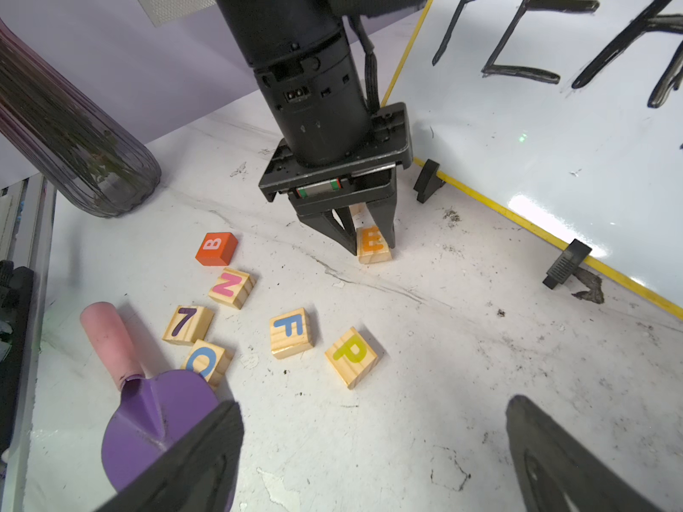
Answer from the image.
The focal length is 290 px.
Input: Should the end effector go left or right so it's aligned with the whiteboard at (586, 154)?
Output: Right.
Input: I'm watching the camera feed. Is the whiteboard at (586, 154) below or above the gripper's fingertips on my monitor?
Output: Above.
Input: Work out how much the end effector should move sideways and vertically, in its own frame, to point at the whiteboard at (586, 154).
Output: 6.3 inches right, 2.0 inches up.
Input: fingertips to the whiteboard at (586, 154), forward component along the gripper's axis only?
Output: 6.3 inches.
